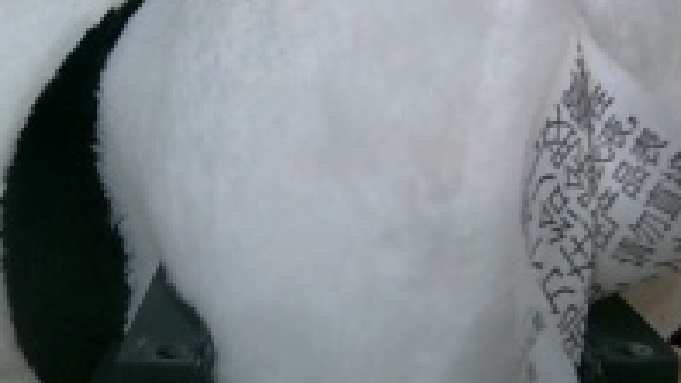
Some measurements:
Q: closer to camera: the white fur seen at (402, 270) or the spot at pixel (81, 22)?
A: The white fur seen at (402, 270)
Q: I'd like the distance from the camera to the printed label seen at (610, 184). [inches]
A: About 2.8 inches
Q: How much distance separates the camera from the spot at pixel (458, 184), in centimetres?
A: About 7.9 centimetres
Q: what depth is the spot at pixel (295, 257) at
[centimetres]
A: About 8.7 centimetres
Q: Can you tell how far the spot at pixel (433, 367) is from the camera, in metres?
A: About 0.081 metres
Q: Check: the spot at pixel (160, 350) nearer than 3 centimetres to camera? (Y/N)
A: N
